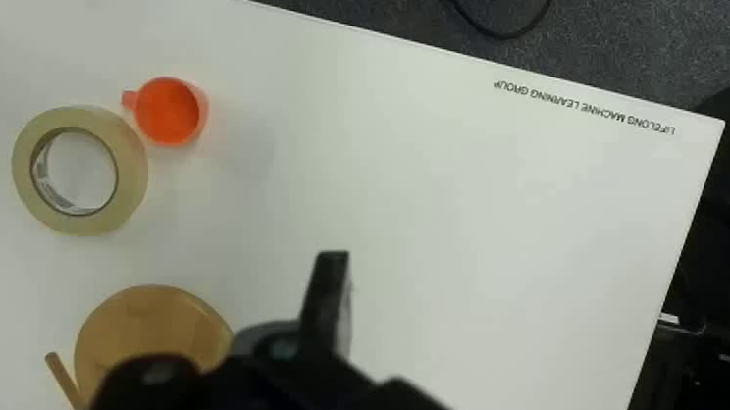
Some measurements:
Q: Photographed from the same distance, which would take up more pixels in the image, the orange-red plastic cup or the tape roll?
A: the tape roll
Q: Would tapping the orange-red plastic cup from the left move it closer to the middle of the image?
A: yes
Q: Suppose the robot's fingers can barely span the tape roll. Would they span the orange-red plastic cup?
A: yes
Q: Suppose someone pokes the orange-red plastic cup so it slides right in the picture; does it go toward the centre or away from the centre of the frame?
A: toward the centre
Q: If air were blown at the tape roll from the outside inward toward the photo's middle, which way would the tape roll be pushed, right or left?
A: right
